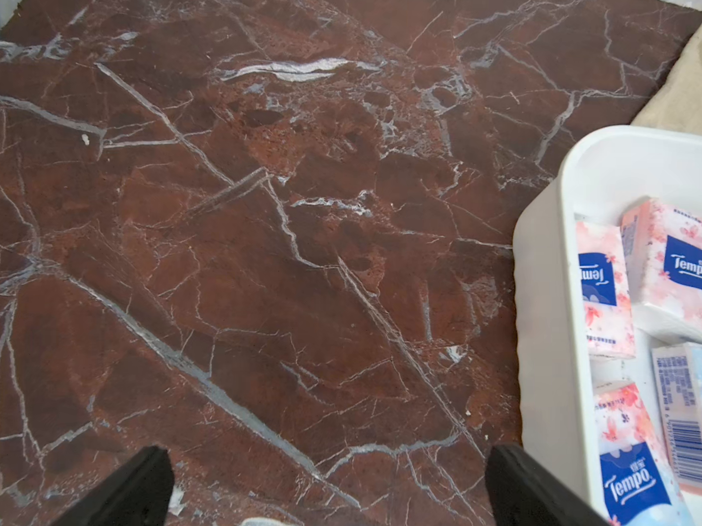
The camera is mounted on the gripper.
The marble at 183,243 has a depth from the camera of 21cm.
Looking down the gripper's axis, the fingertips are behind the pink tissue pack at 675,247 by 12cm.
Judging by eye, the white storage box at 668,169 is 20cm from the camera.
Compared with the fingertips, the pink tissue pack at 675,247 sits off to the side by 21cm right.
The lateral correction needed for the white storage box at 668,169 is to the right.
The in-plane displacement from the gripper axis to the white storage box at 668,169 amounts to 20cm right and 5cm up.
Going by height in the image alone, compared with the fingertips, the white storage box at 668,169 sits higher.
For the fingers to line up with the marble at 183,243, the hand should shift 9cm left.
